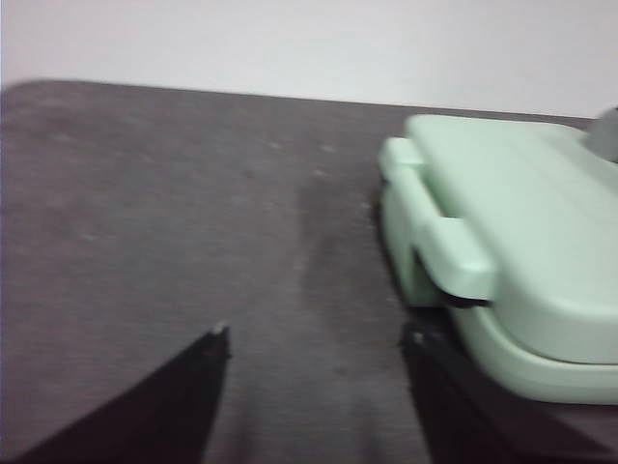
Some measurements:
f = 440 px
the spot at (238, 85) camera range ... 67.3 cm
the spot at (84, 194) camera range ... 39.0 cm
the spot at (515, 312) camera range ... 20.6 cm
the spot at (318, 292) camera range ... 31.0 cm
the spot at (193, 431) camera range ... 9.6 cm
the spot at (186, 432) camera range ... 9.3 cm
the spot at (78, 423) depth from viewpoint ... 7.6 cm
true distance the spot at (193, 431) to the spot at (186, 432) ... 0.4 cm
